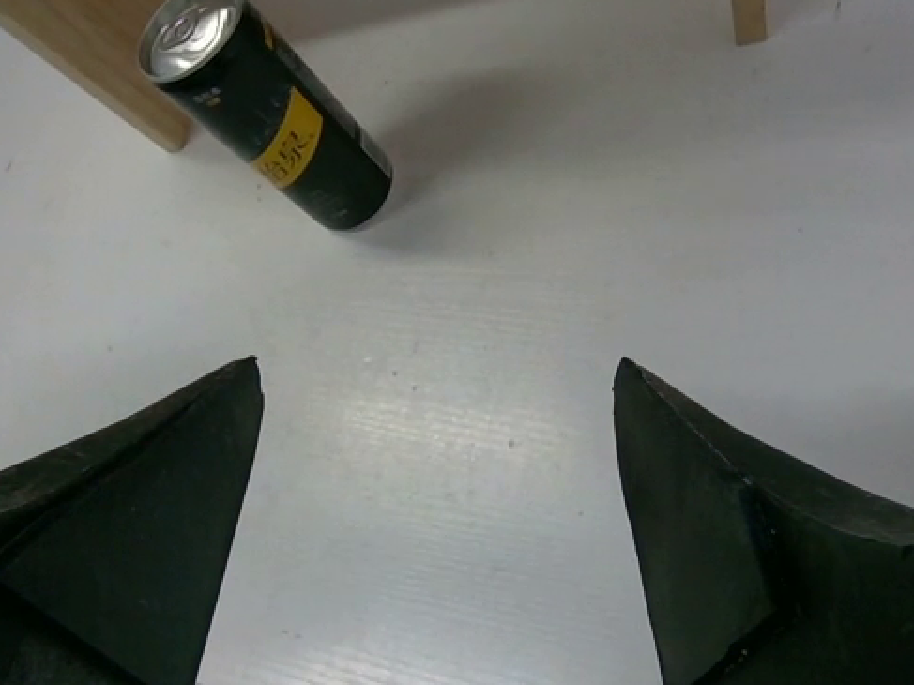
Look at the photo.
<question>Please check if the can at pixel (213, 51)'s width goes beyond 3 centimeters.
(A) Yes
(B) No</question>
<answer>A</answer>
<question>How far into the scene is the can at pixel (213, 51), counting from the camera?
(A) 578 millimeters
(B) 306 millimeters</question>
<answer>B</answer>
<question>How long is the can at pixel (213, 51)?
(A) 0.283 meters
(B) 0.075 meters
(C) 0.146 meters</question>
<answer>C</answer>
